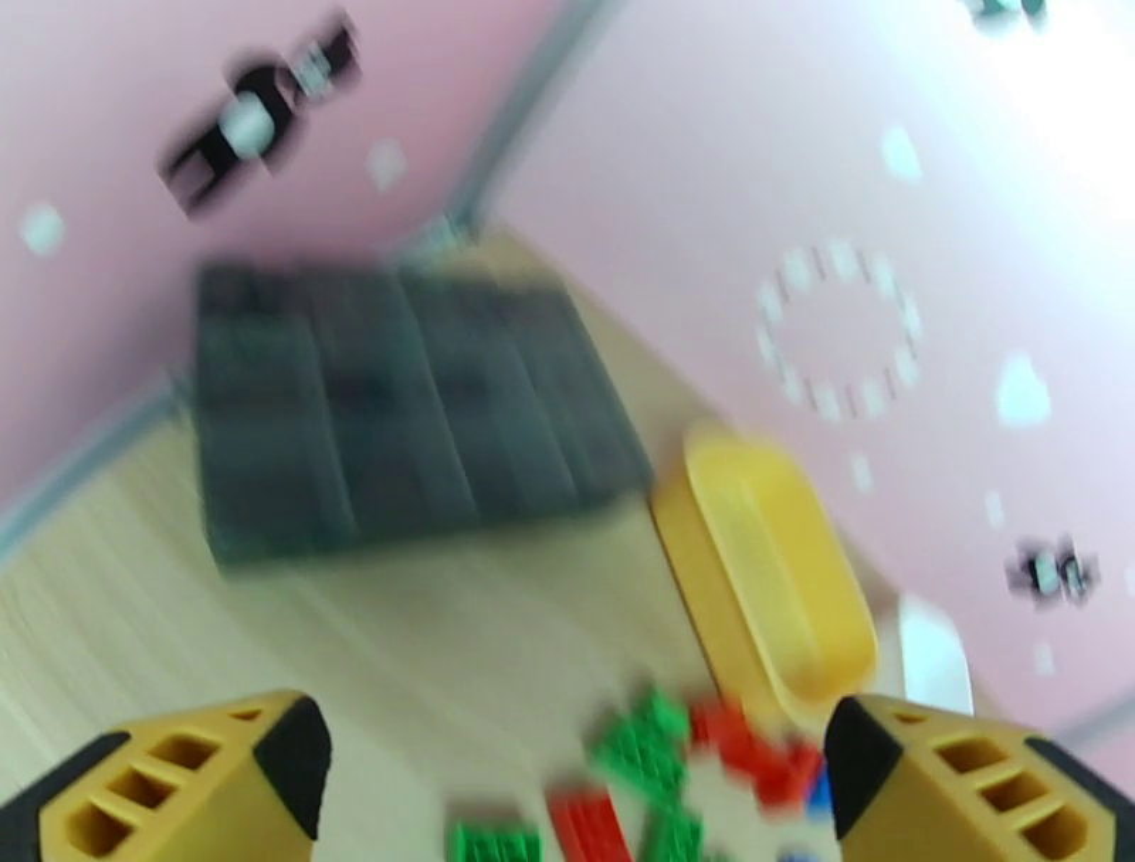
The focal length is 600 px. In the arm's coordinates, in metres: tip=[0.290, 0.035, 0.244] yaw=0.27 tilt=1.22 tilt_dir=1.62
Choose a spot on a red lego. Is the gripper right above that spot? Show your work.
Red lego: pixel (585, 821)
Going straight down, the gripper lands at: (338, 789)
Gap right in the image ≈ 0.137 m
Gap up in the image ≈ -0.005 m
Image right, in the arm's axes = (cos(yaw), sin(yaw)) = (cos(0.27), sin(0.27)) = (0.964, 0.267)
Image up, in the arm's axes = (-sin(yaw), cos(yaw)) = (-0.267, 0.964)
Move = gap right × image right + gap up × image up = 0.137 × (0.964, 0.267) + (-0.005) × (-0.267, 0.964) = (0.133, 0.032) m
Target = tip + move = (0.290, 0.035) + (0.133, 0.032) = (0.423, 0.067) m
Length of the move = √(0.133² + 0.032²) = 0.137 m
Lined up (within 0.02 m)? 0.137 ≥ 0.02, so no
